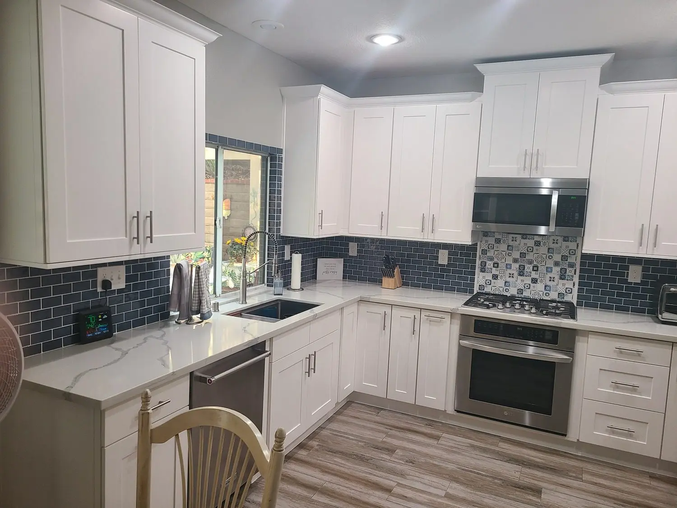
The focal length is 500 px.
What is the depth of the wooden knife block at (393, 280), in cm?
407.4
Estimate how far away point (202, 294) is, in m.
2.69
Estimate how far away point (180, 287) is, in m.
2.63
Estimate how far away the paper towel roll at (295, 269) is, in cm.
376.8
